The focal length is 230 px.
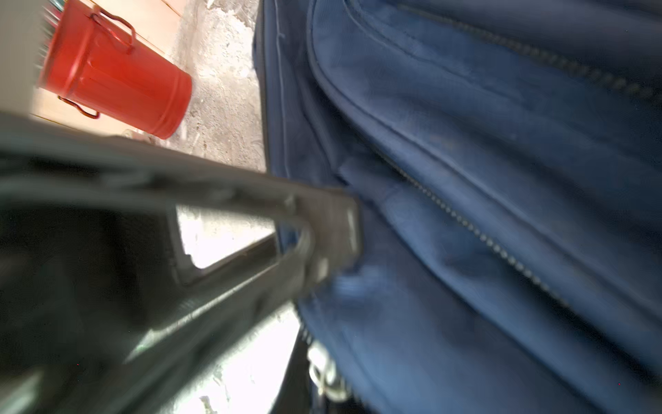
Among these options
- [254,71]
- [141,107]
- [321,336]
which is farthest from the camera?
[141,107]

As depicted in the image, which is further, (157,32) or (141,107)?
(157,32)

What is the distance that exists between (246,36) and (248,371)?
0.286m

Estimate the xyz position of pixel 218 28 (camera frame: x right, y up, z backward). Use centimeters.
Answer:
(-12.0, 20.2, -28.8)

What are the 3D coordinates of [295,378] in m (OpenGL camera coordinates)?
(-0.005, -0.047, -0.066)

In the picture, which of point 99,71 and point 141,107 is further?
point 141,107

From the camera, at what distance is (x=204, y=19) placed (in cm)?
32.0

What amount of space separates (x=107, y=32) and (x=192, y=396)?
0.325 m

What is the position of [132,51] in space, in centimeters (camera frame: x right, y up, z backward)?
(-19.7, 15.4, -25.1)

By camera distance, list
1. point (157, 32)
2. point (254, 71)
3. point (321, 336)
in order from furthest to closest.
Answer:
1. point (157, 32)
2. point (254, 71)
3. point (321, 336)

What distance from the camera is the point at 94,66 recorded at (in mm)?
228

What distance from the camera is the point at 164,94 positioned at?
276 millimetres

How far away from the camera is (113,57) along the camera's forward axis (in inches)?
9.32

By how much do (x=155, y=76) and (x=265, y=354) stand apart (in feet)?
0.978

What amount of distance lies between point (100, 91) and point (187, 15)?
0.689ft

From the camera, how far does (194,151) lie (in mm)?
260

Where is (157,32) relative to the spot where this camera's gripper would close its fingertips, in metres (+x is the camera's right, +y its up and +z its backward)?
(-0.285, 0.340, -0.327)

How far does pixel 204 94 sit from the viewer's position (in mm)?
274

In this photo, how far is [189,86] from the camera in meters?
0.297

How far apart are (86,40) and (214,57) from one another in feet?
0.377

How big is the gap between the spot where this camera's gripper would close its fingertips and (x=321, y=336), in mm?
16

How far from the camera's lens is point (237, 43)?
25.3 cm

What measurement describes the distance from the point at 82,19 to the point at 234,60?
136 mm

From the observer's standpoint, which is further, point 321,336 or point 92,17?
point 92,17

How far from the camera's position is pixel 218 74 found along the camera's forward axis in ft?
0.871
